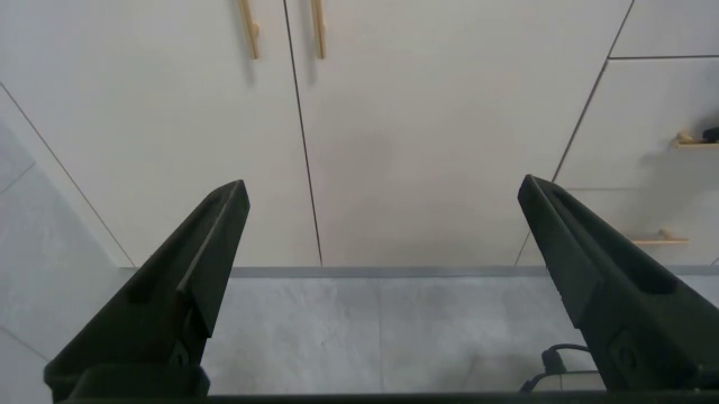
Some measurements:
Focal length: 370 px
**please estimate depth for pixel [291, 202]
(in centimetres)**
About 62.0 centimetres from the camera.

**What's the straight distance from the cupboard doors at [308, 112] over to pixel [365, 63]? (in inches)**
4.1 inches or so.

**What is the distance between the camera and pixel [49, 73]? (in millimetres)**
That's 466 millimetres.

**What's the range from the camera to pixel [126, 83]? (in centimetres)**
Somewhere near 47.5 centimetres.

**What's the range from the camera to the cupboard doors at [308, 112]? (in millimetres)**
Around 507 millimetres.

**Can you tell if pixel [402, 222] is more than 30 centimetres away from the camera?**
yes

